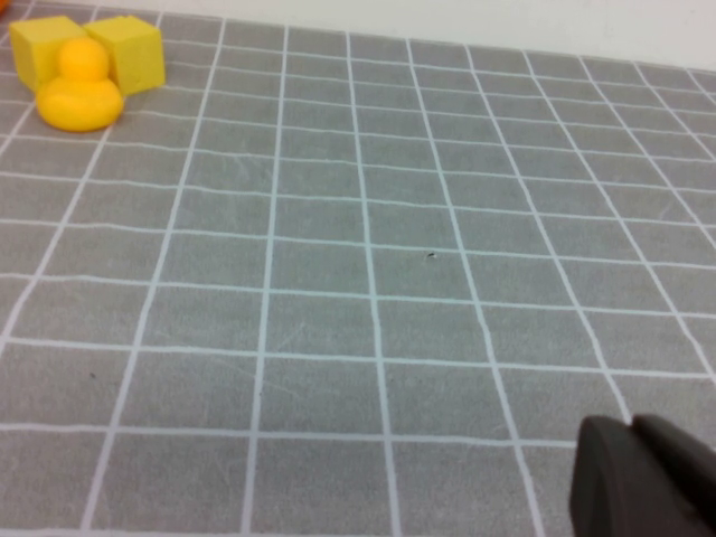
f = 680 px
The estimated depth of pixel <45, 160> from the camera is 40.7 centimeters.
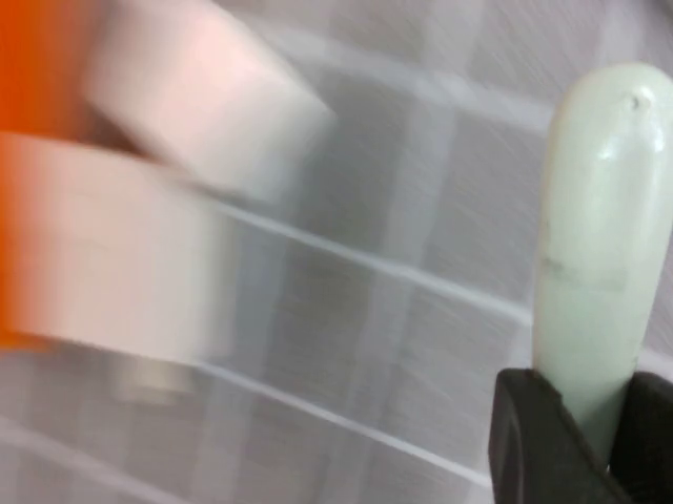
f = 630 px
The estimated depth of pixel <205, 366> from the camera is 20.1 centimeters.
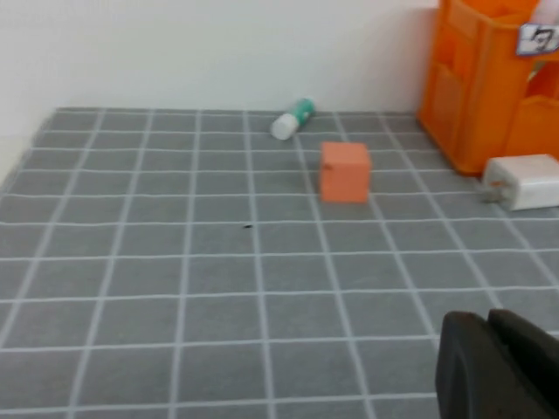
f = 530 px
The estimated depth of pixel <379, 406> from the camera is 26.6 centimeters.
